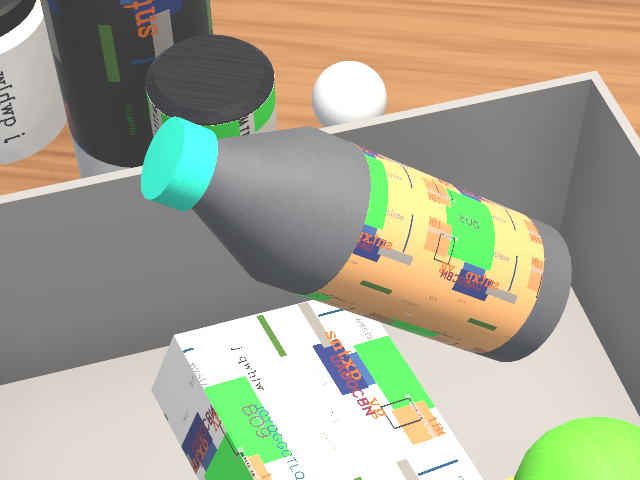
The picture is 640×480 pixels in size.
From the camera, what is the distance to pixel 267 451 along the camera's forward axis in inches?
17.22

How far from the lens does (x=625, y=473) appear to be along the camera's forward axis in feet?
1.34

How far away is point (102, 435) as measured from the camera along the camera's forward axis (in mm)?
558

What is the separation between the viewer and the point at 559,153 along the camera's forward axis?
564 millimetres

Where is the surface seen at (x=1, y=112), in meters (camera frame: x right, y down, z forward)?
(-0.160, -0.064, 0.634)

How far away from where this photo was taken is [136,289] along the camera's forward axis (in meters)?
0.55

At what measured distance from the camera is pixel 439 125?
1.730 feet

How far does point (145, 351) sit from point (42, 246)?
3.66 inches

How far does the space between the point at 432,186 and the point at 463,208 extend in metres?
0.01

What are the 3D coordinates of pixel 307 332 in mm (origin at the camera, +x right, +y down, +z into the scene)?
(-5, 35, 480)

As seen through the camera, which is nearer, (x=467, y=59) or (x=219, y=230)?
(x=219, y=230)

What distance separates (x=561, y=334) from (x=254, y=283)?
0.15 m

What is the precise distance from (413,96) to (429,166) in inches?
6.35

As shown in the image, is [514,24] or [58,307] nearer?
[58,307]

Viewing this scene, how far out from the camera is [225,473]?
445mm

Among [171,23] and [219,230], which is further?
[171,23]

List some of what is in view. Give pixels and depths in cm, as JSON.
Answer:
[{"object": "bottle", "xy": [368, 235], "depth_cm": 44.2}]

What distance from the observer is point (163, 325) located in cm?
57.6
